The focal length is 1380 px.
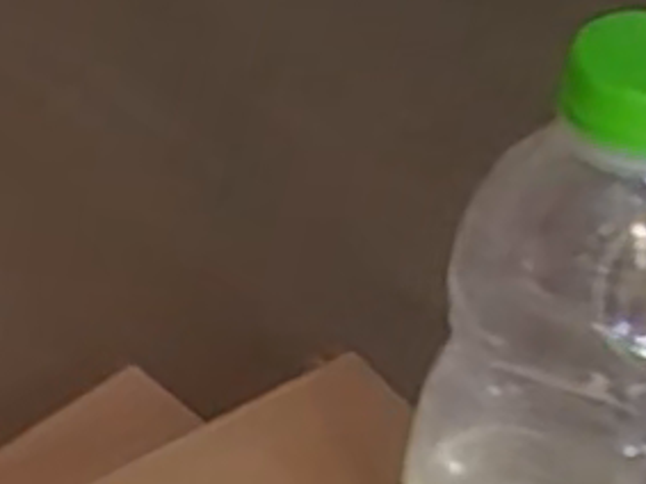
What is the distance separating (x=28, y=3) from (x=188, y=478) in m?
0.527

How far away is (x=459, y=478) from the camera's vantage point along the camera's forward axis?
0.507m

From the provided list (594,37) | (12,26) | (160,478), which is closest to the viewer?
(594,37)

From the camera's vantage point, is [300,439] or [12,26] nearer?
[300,439]

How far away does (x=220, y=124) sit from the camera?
102.2 centimetres

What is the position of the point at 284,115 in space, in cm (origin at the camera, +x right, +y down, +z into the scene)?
(-2.9, -9.2, 100.9)

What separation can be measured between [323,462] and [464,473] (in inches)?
2.11

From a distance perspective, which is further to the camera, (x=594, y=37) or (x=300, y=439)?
(x=300, y=439)

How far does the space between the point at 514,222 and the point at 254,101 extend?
620 mm

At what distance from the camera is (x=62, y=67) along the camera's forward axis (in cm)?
99.6

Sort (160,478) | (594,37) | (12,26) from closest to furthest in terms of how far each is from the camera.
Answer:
(594,37)
(160,478)
(12,26)

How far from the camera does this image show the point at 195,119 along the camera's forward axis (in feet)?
3.316

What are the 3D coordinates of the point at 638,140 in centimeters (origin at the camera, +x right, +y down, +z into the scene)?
(7.8, -2.5, 35.3)

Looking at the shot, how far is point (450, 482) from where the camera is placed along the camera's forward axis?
19.83 inches

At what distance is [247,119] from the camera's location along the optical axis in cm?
101.9

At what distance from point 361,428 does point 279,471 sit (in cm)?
4.0

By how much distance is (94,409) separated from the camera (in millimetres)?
560

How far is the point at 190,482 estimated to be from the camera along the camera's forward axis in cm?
50.7

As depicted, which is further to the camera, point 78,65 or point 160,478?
point 78,65

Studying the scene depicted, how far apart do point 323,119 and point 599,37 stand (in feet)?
2.133

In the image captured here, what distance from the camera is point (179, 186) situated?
75.1 cm

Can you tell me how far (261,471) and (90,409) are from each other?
0.284 ft

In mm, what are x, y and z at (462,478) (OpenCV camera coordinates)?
(51, 87, 508)
